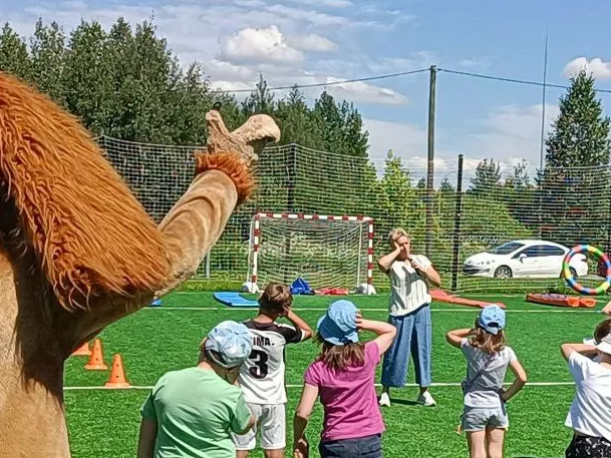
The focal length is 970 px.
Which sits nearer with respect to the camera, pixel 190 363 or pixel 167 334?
pixel 190 363

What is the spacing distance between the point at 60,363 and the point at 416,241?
81.5 feet

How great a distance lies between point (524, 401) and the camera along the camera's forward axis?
11256 mm

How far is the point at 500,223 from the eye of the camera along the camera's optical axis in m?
27.9

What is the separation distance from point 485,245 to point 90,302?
25.8 meters

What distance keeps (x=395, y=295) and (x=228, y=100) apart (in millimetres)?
33773

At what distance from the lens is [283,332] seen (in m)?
6.97

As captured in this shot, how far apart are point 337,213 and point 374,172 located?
5.26 feet

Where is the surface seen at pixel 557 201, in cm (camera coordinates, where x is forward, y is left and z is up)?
(2790, -735, 80)

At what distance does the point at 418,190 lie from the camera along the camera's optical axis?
88.8 feet

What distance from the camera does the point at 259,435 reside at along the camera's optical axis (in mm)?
6736

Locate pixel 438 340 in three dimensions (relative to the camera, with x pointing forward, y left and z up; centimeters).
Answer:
(1626, -224, -188)

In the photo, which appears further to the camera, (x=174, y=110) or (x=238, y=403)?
(x=174, y=110)

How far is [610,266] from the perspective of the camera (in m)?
24.8

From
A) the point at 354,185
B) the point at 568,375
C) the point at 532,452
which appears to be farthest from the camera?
the point at 354,185

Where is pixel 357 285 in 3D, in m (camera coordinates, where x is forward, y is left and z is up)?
(25.97, -1.40, -1.50)

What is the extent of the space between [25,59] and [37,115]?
3426cm

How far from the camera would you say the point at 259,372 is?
6.64 metres

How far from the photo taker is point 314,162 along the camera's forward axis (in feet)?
87.4

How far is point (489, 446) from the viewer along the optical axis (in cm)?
677

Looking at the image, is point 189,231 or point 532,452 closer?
point 189,231

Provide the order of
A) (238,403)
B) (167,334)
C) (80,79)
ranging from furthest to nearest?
(80,79) → (167,334) → (238,403)

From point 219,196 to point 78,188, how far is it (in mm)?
556
